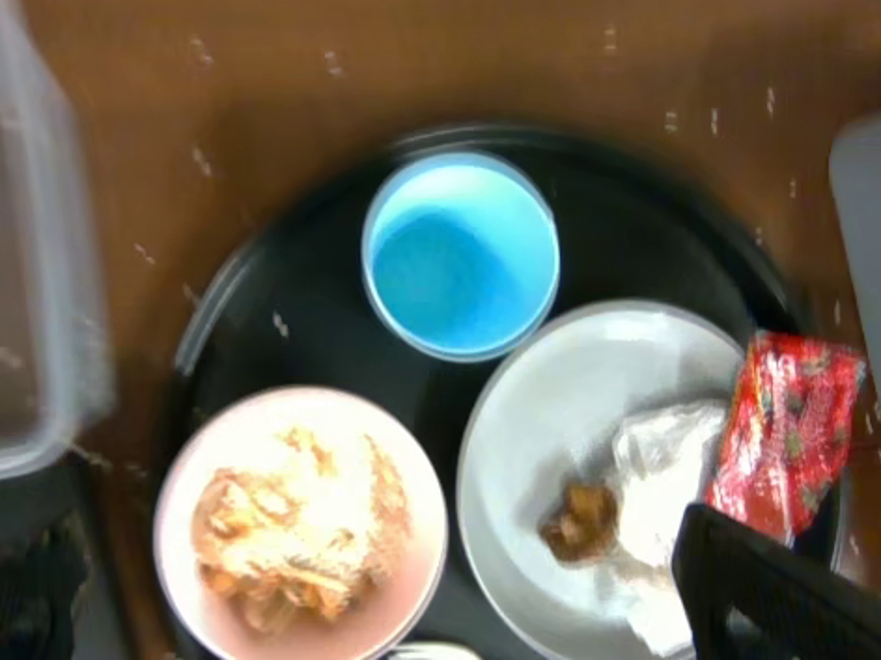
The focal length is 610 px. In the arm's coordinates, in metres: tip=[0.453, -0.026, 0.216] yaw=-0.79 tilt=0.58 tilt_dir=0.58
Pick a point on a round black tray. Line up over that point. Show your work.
Round black tray: pixel (286, 330)
Spot straight below the gripper: (332, 444)
Error right in the picture ≈ -0.023 m
Error up in the picture ≈ 0.055 m
Picture right, in the arm's axes = (cos(yaw), sin(yaw)) = (cos(-0.79), sin(-0.79)) = (0.704, -0.710)
Picture up, in the arm's axes = (-sin(yaw), cos(yaw)) = (0.710, 0.704)
Move = error right × picture right + error up × picture up = -0.023 × (0.704, -0.710) + 0.055 × (0.710, 0.704) = (0.023, 0.055) m
Target = tip + move = (0.453, -0.026) + (0.023, 0.055) = (0.476, 0.029) m
Distance to move = √(0.023² + 0.055²) = 0.060 m
Already lined up (within 0.02 m)? 0.060 ≥ 0.02, so no
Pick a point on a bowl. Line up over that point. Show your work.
Bowl: pixel (370, 629)
Spot straight below the gripper: (332, 444)
Error right in the picture ≈ 0.018 m
Error up in the picture ≈ -0.081 m
Picture right, in the arm's axes = (cos(yaw), sin(yaw)) = (cos(-0.79), sin(-0.79)) = (0.704, -0.710)
Picture up, in the arm's axes = (-sin(yaw), cos(yaw)) = (0.710, 0.704)
Move = error right × picture right + error up × picture up = 0.018 × (0.704, -0.710) + (-0.081) × (0.710, 0.704) = (-0.045, -0.070) m
Target = tip + move = (0.453, -0.026) + (-0.045, -0.070) = (0.408, -0.096) m
Distance to move = √((-0.045)² + (-0.070)²) = 0.083 m
Already lined up (within 0.02 m)? 0.083 ≥ 0.02, so no
